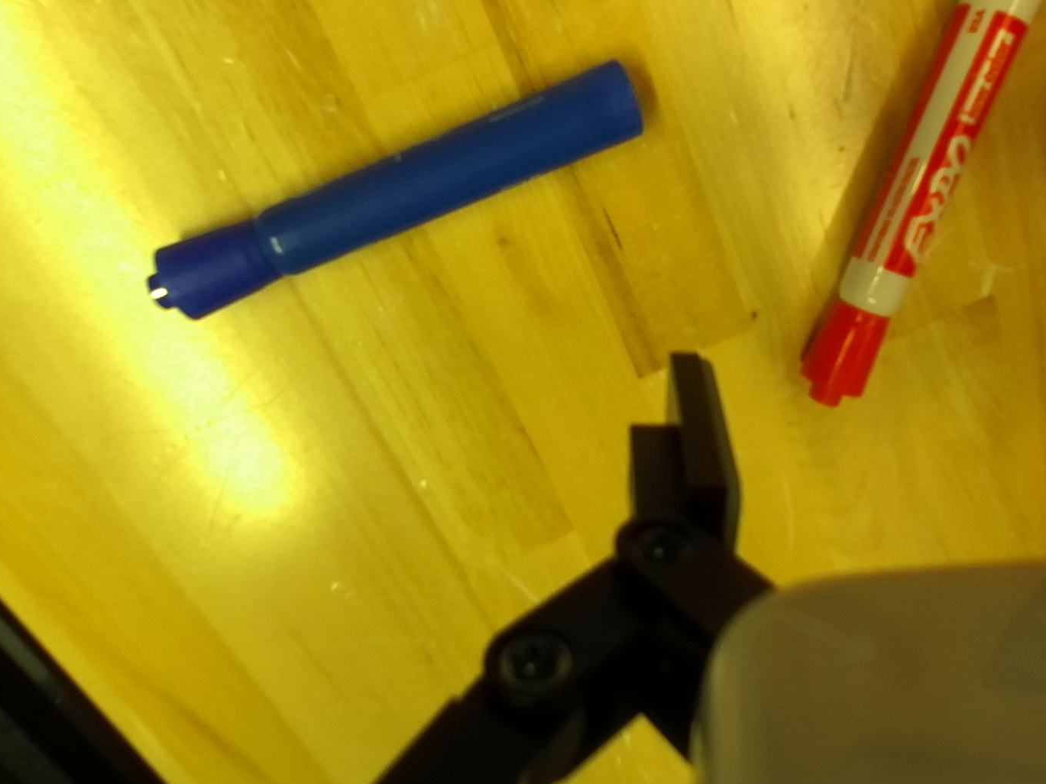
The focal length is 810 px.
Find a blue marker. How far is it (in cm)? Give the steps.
Pixel: (441, 183)
Opposite edges: (152, 296), (635, 93)
Apparent size = √((635 − 152)² + (296 − 93)²) = 524 px
Real size ≈ 11.9 cm
Distance = focal length × real size ÷ apparent size = 810 × 11.9 ÷ 524 = 18.4 cm
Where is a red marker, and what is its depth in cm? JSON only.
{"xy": [933, 175], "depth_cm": 20.4}
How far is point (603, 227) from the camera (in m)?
0.211
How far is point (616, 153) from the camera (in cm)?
20.5
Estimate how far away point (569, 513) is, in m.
0.240
